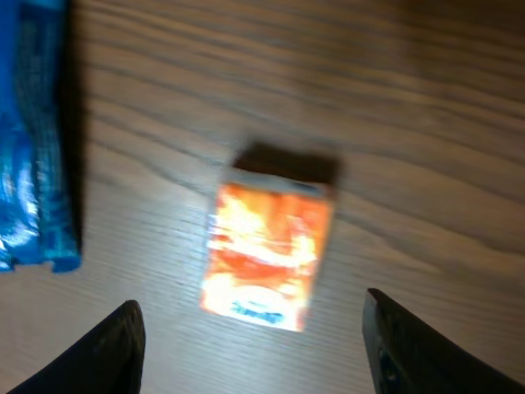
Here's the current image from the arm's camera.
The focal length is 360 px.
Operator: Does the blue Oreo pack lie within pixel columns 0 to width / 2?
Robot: Yes.
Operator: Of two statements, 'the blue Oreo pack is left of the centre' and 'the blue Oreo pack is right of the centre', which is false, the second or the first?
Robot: The second.
